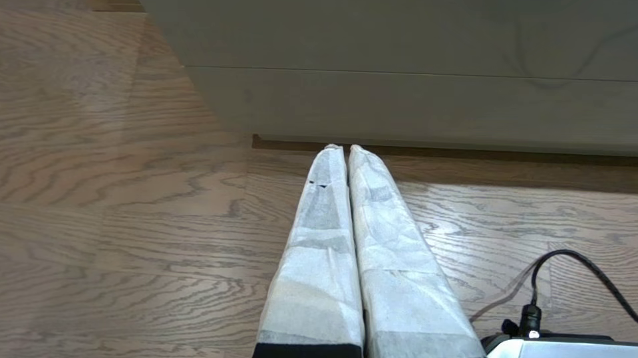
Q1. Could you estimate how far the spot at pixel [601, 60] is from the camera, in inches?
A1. 23.2 in

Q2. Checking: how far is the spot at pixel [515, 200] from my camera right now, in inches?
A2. 35.3 in

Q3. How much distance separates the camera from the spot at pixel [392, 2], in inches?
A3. 19.8 in

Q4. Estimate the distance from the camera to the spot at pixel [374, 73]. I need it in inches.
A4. 25.5 in

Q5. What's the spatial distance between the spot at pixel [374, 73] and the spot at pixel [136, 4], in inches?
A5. 28.5 in

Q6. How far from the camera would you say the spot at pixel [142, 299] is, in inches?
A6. 34.2 in

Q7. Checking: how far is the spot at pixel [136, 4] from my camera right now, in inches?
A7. 41.5 in

